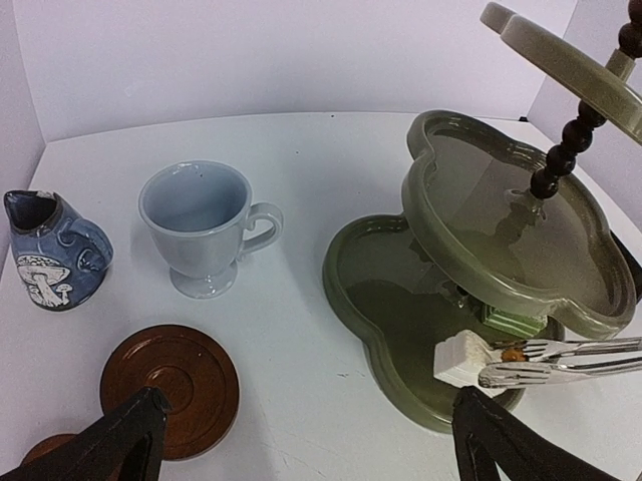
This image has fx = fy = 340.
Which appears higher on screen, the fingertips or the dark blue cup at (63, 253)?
the dark blue cup at (63, 253)
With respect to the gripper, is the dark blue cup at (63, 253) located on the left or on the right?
left
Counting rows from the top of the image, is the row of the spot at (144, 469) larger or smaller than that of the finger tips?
larger
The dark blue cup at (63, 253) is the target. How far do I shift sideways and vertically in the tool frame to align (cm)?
left 20.5 cm / down 2.5 cm
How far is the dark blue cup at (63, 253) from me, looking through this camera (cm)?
approx. 23.1 cm
